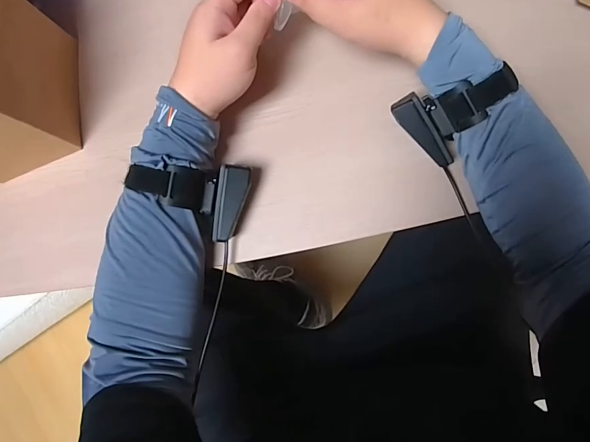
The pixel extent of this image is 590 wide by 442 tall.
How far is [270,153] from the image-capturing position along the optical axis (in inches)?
15.78

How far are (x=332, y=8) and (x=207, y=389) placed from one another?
1.635 ft

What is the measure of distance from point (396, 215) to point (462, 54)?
164mm

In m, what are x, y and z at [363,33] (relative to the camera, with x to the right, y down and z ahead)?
(0.053, -0.147, 0.297)

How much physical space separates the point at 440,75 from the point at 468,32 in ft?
0.15

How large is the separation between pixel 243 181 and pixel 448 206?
19.7cm

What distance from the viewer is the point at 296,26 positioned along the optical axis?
39.3cm

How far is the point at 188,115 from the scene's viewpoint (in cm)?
32.7

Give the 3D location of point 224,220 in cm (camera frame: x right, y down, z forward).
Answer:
(-6.3, 0.0, 36.7)

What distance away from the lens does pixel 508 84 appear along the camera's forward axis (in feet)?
0.93

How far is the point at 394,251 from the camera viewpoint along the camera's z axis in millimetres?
612

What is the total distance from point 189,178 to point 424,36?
0.23 meters

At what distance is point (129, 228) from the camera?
1.092 feet

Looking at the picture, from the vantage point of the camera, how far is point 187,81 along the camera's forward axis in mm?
321

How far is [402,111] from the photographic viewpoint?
0.34 m

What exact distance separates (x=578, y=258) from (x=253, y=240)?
29.7 centimetres

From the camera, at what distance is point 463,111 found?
0.30 m

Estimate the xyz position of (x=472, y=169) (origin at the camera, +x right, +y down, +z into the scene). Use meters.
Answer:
(0.151, -0.042, 0.328)
